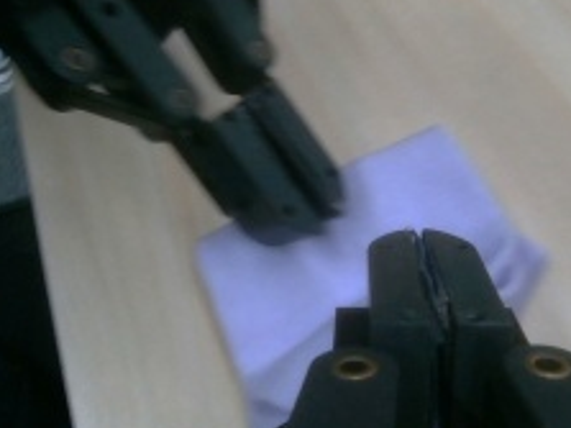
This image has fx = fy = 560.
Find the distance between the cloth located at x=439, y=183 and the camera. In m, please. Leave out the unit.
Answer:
0.180
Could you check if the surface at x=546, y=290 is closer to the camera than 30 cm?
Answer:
yes
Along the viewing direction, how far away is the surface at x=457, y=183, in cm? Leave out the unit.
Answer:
17.9
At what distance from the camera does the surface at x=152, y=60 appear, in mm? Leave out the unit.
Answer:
131
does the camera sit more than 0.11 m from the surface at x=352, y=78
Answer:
yes
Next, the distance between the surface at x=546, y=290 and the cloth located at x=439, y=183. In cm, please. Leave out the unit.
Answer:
4.9
